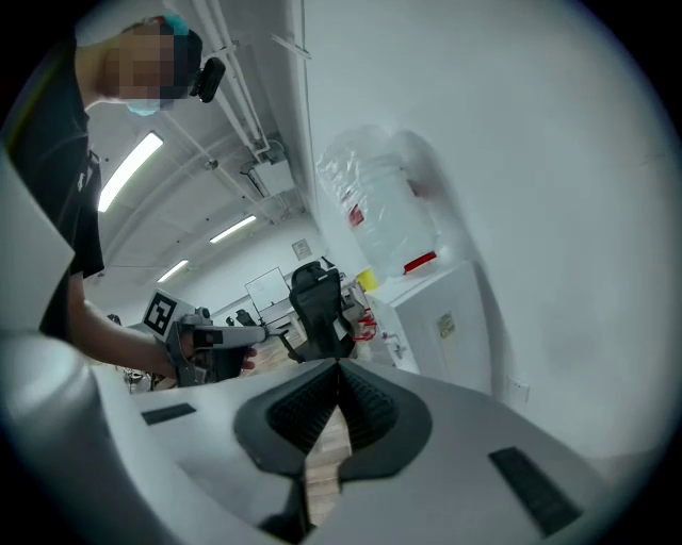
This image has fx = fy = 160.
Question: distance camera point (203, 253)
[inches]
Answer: 155.1 in

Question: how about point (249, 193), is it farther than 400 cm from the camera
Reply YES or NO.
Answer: NO

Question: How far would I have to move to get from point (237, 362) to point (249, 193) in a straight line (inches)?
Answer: 136.9 in

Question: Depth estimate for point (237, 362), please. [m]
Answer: 0.221 m

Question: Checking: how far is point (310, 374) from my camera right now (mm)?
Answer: 84 mm

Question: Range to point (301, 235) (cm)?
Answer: 442.7 cm

